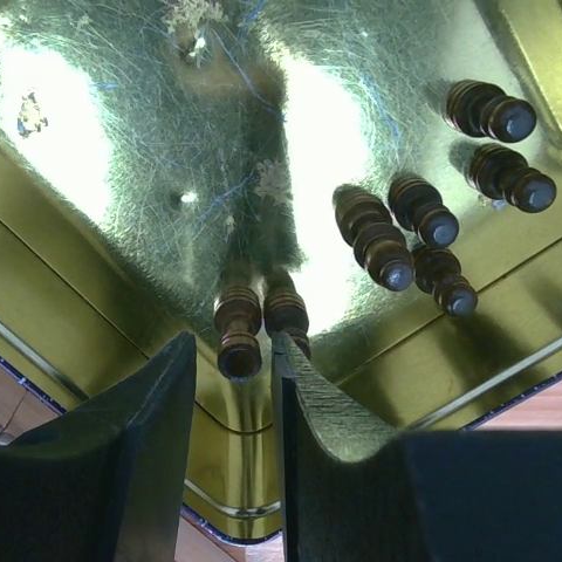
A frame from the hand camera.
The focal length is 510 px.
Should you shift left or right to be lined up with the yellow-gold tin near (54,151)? left
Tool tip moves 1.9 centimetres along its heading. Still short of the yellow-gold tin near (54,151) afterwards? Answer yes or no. yes
